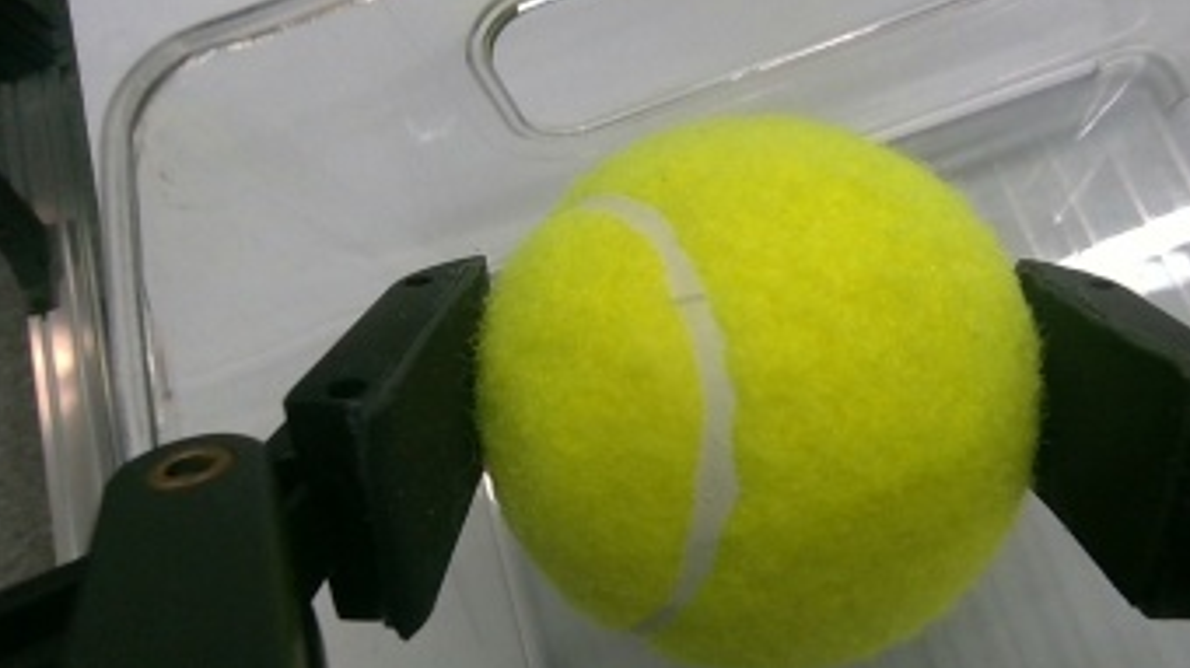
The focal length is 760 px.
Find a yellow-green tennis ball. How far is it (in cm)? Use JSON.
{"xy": [757, 351], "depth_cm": 7.9}
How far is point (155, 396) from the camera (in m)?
0.16
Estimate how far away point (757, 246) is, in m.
0.08
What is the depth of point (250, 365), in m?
0.16
